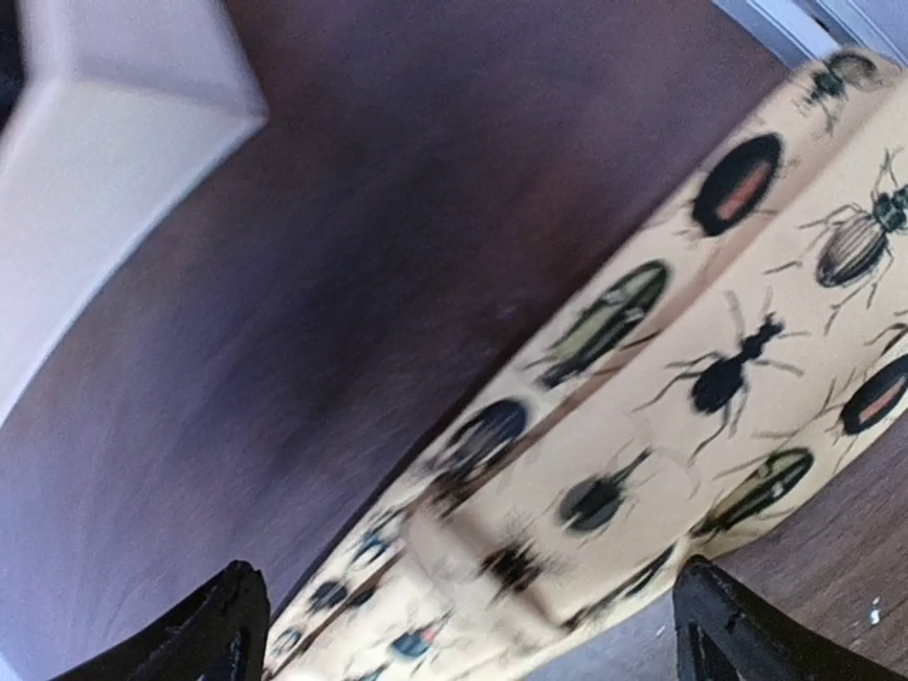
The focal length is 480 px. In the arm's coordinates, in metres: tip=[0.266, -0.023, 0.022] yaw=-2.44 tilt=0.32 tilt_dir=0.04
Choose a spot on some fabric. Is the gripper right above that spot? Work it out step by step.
Fabric: at (727, 365)
Where the gripper would land: (477, 574)
Offset right in the picture ≈ 0.047 m
Offset up in the picture ≈ 0.051 m
Picture right, in the arm's axes = (cos(yaw), sin(yaw)) = (cos(-2.44), sin(-2.44)) = (-0.764, -0.645)
Picture up, in the arm's axes = (-sin(yaw), cos(yaw)) = (0.645, -0.764)
Move = offset right × picture right + offset up × picture up = 0.047 × (-0.764, -0.645) + 0.051 × (0.645, -0.764) = (-0.003, -0.069) m
Goal = tip + move = (0.266, -0.023) + (-0.003, -0.069) = (0.263, -0.092) m
Length of the move = √((-0.003)² + (-0.069)²) = 0.069 m
Lined up (within 0.02 m)? 0.069 ≥ 0.02, so no
